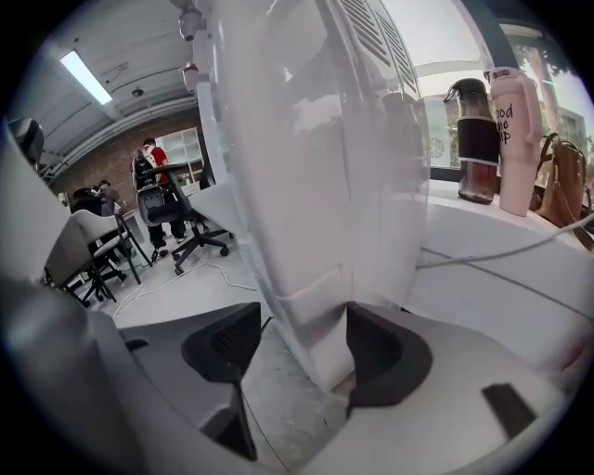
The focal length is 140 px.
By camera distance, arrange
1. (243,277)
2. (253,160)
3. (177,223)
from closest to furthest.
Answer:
(253,160)
(243,277)
(177,223)

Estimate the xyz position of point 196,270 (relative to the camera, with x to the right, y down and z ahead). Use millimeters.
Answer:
(-769, 251, 869)

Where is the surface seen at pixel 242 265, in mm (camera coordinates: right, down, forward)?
(-373, 188, 838)

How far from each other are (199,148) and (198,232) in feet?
7.332

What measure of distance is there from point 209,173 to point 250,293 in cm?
89.8

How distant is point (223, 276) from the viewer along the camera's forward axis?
76.2 centimetres

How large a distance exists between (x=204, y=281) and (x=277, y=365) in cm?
69.1

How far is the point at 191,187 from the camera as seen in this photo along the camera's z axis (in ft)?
7.183

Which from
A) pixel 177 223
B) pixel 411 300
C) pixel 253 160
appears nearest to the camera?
pixel 253 160

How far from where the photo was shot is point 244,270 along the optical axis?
2.599 feet

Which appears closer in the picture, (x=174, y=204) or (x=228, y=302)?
(x=228, y=302)

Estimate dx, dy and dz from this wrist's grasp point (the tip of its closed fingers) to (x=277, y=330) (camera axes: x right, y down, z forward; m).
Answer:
(-0.073, 0.267, 0.312)

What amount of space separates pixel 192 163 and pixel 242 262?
2636 mm

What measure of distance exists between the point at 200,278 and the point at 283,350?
734mm

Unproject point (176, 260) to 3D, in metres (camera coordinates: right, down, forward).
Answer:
(-1.189, 0.230, 1.067)

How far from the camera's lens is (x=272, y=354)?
0.340 meters

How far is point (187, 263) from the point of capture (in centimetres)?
97.5

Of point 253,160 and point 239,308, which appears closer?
point 253,160

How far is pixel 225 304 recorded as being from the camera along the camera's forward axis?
22.29 inches

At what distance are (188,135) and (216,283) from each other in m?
2.989

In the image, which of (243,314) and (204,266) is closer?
(243,314)

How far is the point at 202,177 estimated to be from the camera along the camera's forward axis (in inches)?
34.39

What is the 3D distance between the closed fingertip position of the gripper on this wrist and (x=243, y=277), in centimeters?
72.0

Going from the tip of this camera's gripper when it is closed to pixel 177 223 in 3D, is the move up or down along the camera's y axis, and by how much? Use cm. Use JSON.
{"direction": "up", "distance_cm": 15.5}

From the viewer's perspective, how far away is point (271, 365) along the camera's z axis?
1.019 ft

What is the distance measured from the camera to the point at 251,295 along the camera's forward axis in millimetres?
603

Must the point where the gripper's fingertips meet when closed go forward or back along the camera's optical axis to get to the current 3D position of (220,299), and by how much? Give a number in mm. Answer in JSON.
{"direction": "forward", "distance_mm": 496}
